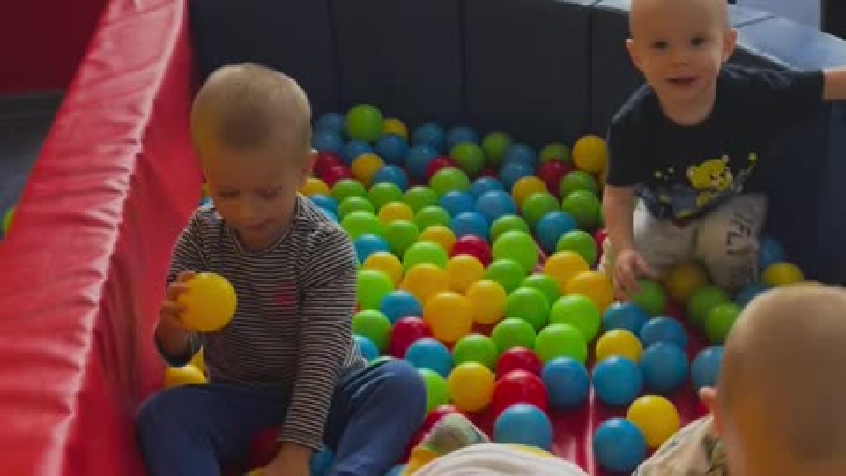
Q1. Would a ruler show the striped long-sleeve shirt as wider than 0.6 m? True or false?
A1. false

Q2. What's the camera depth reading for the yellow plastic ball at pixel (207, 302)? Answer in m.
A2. 2.0 m

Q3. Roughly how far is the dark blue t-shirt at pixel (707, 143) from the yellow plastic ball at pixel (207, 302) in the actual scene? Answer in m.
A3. 0.7 m

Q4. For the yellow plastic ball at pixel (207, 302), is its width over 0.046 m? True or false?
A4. true

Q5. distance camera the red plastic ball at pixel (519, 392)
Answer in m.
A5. 2.2 m

